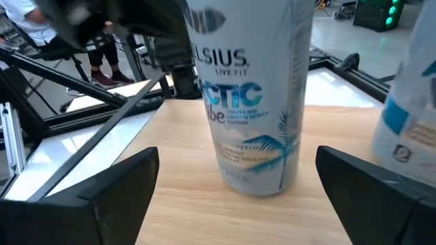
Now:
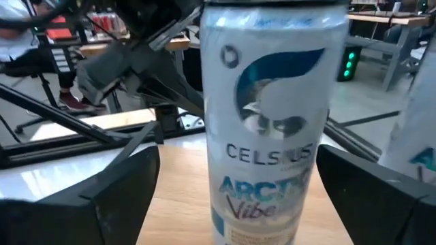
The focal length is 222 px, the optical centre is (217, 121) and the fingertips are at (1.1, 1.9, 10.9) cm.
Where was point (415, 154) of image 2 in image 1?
[427, 67]
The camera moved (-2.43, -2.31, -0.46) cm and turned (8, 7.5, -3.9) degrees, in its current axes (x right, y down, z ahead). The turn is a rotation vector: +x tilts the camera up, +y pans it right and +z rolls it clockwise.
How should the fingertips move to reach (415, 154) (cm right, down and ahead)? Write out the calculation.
Same point in image 1: (427, 67)
Lens distortion: small
Corrected for the turn = (427, 67) rotated by (-8, -7.5, 3.9) degrees = (376, 114)
Disparity in y = 114 − 154 = -40 px
Pixels from centre = 114 − 121 = -7 px
Depth = (focal length × move down − pixels from centre × move ahead) ÷ disparity = (222 × (-2.31) − (-7) × (-0.46)) ÷ (-40) = (-512.82 − 3.22) ÷ (-40) = -516.04 ÷ (-40) = 12.9 cm
Right of the camera ≈ 11.7 cm
Down from the camera ≈ 2.0 cm
From the fingertips = (right, down, depth) − fingertips = (11.7, 2.0, 12.9) − (1.1, 1.9, 10.9) = (10.6, 0.1, 2.0) cm
Is that point where the fingertips would close? no
